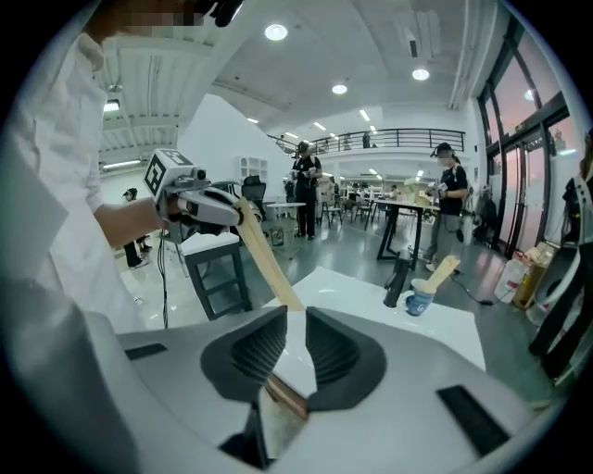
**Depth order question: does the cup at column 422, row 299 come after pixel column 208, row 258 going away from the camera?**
No.

